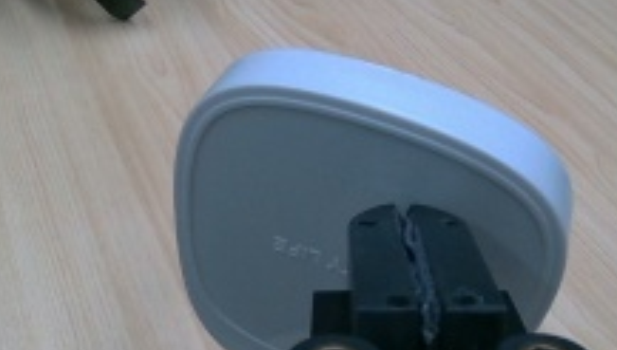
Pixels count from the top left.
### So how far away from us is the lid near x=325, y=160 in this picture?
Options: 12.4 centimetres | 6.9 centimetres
12.4 centimetres

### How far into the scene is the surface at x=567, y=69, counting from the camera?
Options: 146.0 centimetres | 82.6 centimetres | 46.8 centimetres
46.8 centimetres

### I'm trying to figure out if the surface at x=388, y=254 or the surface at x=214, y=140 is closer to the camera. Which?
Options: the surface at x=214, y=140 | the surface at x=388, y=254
the surface at x=388, y=254

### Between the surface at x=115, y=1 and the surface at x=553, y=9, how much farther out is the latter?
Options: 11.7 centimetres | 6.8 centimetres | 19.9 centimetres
11.7 centimetres

